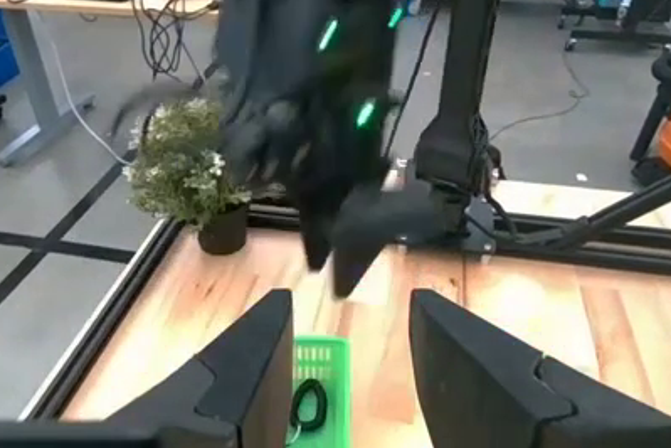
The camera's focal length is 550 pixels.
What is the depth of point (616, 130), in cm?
284.9
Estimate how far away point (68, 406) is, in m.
0.548
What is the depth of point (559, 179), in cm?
248.5
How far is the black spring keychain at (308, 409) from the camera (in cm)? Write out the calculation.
Physical span ≈ 5.3 cm
Edges: (307, 431), (310, 379)
Apparent span = √((310 - 307)² + (431 - 379)²) = 52 px
Distance = focal length · physical span / apparent span = 550 · 5.3 / 52 = 56.1 cm
